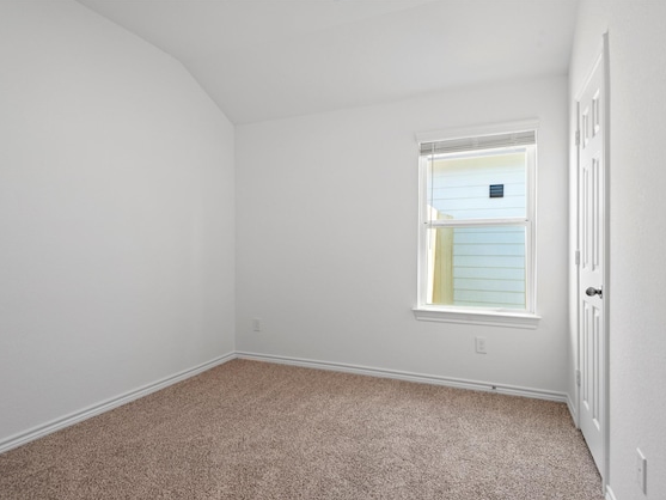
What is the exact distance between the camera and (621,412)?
58.4 inches

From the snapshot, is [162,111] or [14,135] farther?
[162,111]

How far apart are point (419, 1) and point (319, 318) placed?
2.58 meters

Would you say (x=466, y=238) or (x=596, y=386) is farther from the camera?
(x=466, y=238)

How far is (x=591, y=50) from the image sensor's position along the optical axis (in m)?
1.95

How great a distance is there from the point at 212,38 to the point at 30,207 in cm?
174

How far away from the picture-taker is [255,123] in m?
3.93

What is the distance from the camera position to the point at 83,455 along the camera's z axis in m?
2.20

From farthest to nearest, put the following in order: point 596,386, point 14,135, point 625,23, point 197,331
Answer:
point 197,331
point 14,135
point 596,386
point 625,23

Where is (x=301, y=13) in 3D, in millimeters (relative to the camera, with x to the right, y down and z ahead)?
(-208, -1614, 2735)

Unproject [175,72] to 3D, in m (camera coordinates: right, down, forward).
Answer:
(-1.31, -1.48, 3.39)

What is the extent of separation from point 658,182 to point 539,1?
1868 millimetres

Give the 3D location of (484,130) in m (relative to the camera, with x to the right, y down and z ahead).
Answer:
(1.17, -0.91, 3.00)

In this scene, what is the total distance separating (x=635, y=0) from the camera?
1.30 meters

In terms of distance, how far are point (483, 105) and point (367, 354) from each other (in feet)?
7.37

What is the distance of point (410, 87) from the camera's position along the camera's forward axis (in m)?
3.17

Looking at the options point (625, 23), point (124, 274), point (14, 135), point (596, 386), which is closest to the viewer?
point (625, 23)

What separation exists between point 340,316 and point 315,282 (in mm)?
387

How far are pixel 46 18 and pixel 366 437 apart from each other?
10.3 feet

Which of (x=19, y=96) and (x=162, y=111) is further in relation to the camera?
(x=162, y=111)

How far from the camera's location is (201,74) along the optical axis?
11.6 feet

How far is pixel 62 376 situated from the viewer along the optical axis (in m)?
2.56

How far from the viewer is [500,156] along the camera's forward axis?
121 inches
